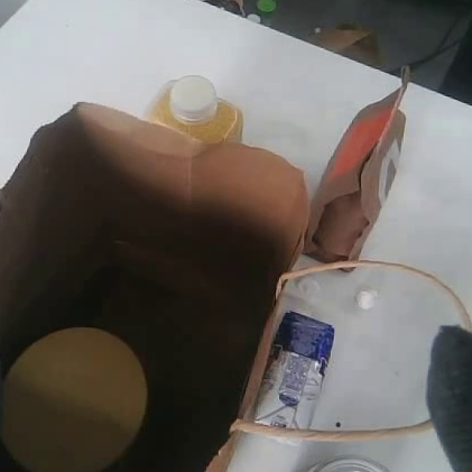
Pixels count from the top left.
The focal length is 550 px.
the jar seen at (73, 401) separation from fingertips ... 25.5 cm.
